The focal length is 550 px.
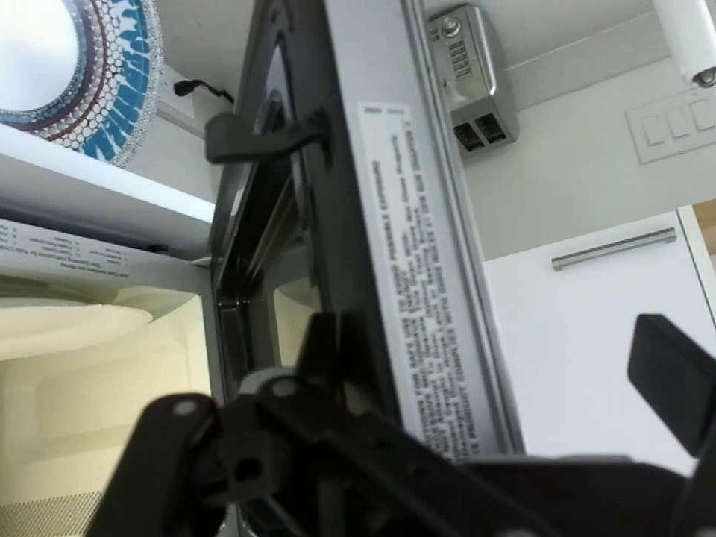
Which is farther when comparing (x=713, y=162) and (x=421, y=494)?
(x=713, y=162)

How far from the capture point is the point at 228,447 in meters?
0.107

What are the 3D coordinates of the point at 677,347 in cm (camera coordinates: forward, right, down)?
(13.2, 7.9, 1.9)

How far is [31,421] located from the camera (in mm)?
544

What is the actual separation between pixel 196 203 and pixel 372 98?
0.348 m

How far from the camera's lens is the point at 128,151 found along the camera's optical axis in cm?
82.1

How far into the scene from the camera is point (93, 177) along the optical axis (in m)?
0.368

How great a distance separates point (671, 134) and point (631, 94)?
114 mm

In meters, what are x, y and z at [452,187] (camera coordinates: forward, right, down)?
(0.140, 0.024, -0.021)

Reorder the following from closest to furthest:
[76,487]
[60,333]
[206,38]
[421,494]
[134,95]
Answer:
[421,494]
[60,333]
[76,487]
[134,95]
[206,38]

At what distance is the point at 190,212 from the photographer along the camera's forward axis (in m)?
0.449

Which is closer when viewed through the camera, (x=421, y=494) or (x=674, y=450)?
(x=421, y=494)

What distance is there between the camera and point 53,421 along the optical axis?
53.6cm

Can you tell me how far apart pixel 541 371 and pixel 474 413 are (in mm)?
708

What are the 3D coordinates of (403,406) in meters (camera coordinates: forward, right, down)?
(0.119, 0.010, 0.030)

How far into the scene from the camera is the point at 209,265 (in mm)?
495

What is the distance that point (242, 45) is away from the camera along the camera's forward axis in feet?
3.334

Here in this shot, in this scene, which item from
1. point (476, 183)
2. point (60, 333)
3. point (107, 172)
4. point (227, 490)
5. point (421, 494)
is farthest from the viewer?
point (476, 183)

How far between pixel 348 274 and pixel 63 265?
31.3cm

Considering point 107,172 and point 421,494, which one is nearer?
point 421,494

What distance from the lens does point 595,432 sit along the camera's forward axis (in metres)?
0.739

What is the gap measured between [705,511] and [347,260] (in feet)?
0.296

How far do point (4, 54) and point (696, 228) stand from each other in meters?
0.911
